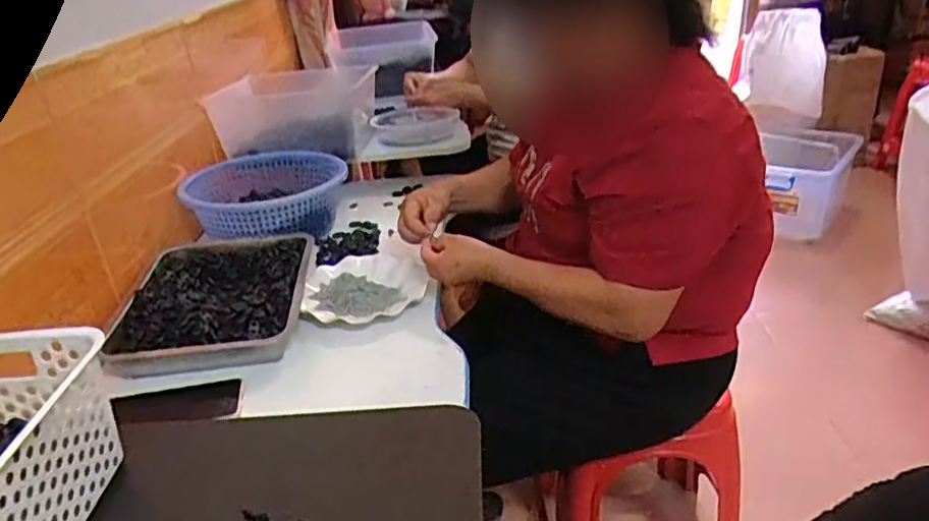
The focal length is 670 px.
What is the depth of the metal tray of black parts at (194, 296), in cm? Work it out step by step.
Endpoints: (104, 369), (313, 239)
Actual size ≈ 34.6 cm
Size in the image = √((313 − 104)² + (369 − 239)²) = 246 px
Distance = focal length × actual size ÷ size in the image = 670 × 34.6 ÷ 246 = 94.2 cm
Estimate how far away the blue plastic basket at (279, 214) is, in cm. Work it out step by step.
Endpoints: (176, 196), (341, 193)
Actual size ≈ 28.8 cm
Size in the image = √((341 − 176)² + (196 − 193)²) = 165 px
Distance = focal length × actual size ÷ size in the image = 670 × 28.8 ÷ 165 = 116.9 cm
